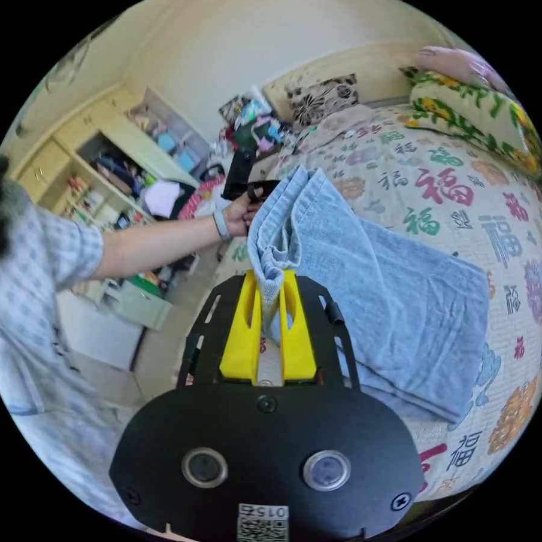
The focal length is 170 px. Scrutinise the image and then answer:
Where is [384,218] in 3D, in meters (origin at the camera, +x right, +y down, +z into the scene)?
(0.327, -0.153, 0.411)

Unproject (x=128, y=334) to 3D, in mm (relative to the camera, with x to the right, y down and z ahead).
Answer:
(-2310, 1020, 2022)

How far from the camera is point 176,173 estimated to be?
6.179 ft

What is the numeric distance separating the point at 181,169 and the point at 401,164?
8.299ft

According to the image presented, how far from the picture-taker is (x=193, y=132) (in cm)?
175.3

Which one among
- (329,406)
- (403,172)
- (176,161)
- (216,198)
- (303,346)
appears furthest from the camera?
(176,161)

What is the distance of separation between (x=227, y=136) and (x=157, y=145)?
1.10 metres

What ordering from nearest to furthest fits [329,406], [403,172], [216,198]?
[329,406] → [403,172] → [216,198]

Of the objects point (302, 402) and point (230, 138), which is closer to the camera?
point (302, 402)

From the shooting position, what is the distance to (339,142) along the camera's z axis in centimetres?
83.0

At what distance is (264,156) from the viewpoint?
1.44 metres

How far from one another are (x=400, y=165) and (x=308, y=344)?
0.77 m

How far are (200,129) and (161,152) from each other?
2.056ft

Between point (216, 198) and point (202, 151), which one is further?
point (202, 151)

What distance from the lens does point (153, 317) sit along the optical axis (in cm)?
189.9

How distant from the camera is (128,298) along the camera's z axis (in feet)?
5.25

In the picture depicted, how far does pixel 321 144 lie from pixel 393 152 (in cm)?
55.6

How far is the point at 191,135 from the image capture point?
1801 mm

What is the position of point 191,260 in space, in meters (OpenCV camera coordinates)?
(-1.083, -0.142, 2.158)

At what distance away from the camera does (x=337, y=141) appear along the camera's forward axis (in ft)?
2.77

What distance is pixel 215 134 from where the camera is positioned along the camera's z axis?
175.3 cm

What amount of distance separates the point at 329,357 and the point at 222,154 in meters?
2.08
